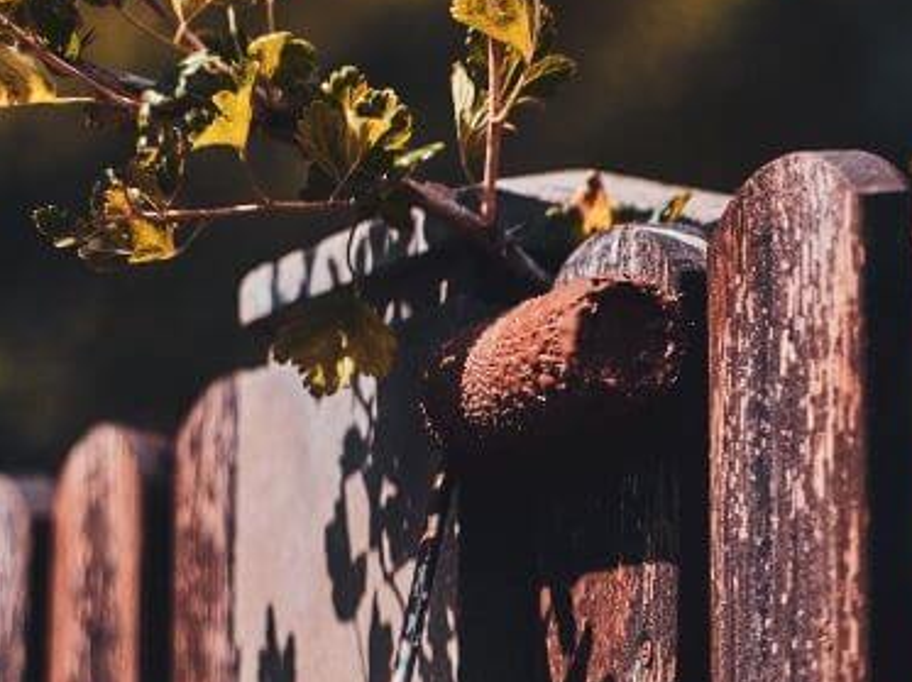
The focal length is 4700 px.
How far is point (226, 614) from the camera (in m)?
1.766
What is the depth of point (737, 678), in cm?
142.5
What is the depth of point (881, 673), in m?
1.373
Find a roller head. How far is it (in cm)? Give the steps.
Position in the image: (556, 370)
Opposite edges: (431, 426), (685, 314)
Size in pixels = sqrt((685 - 431)^2 + (426 - 314)^2) = 278 px
Physical size ≈ 8.8 cm
Distance = focal length * physical size / size in pixels = 4700 * 8.8 / 278 = 148.8 cm
